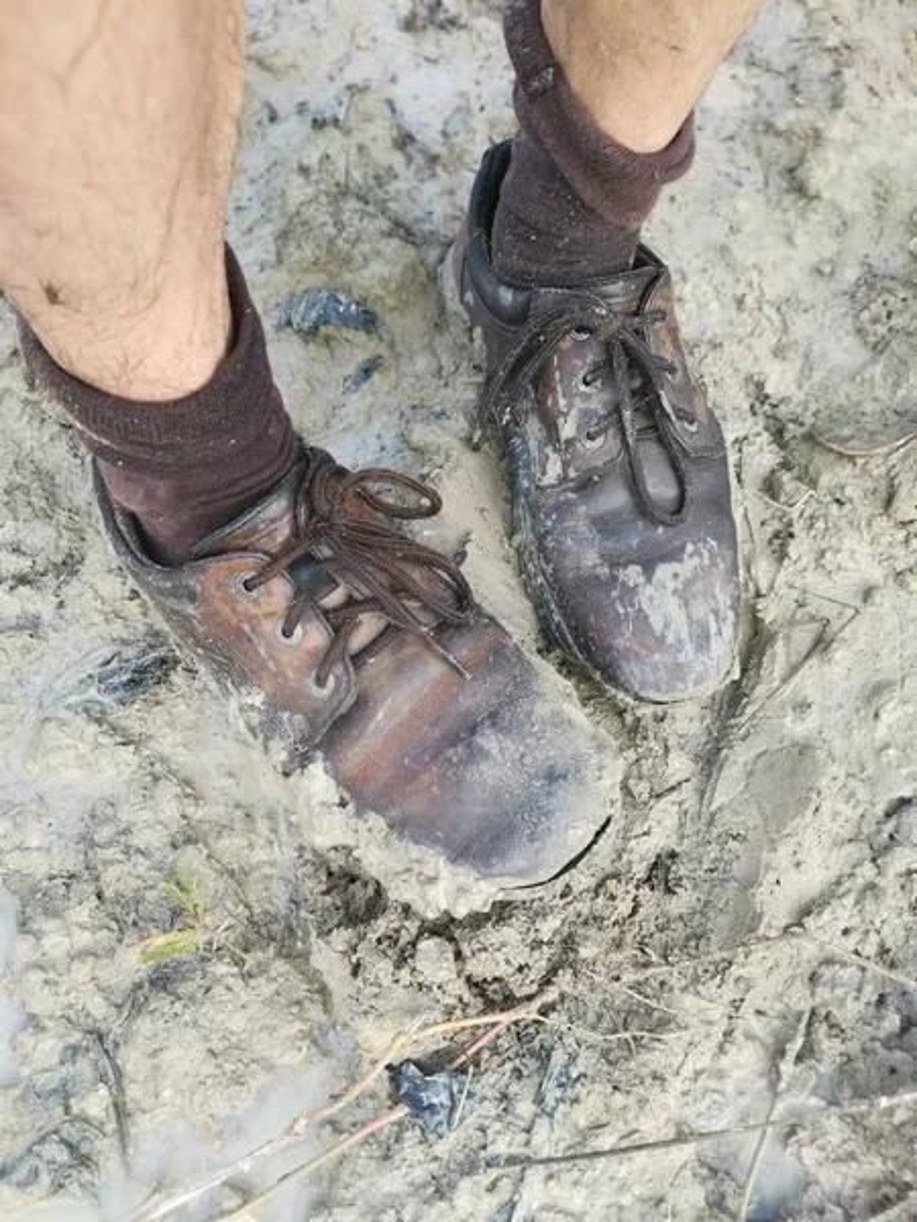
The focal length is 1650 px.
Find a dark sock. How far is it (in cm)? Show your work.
Location: (184, 438)
Endpoints: (86, 442), (290, 430)
Span in pixels = sqrt((290 - 86)^2 + (442 - 430)^2) = 204 px
Physical span: about 8.8 cm
Depth = focal length * physical span / span in pixels = 1650 * 8.8 / 204 = 71.2 cm
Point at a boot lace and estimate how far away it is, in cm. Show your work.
Location: (604, 373)
Endpoints: (532, 316), (691, 483)
Span in pixels = sqrt((691 - 532)^2 + (483 - 316)^2) = 231 px
Physical span: about 11.8 cm
Depth = focal length * physical span / span in pixels = 1650 * 11.8 / 231 = 84.3 cm
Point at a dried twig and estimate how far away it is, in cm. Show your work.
Location: (378, 1119)
Endpoints: (219, 1220), (545, 1001)
Span in pixels = sqrt((545 - 219)^2 + (1220 - 1001)^2) = 393 px
Physical span: about 17.6 cm
Depth = focal length * physical span / span in pixels = 1650 * 17.6 / 393 = 73.9 cm
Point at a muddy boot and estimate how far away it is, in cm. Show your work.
Location: (610, 467)
Endpoints: (500, 145), (683, 695)
Span in pixels = sqrt((683 - 500)^2 + (695 - 145)^2) = 580 px
Physical span: about 29.7 cm
Depth = focal length * physical span / span in pixels = 1650 * 29.7 / 580 = 84.5 cm
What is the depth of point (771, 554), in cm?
87.3
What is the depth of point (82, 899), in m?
0.783
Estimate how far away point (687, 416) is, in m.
0.859
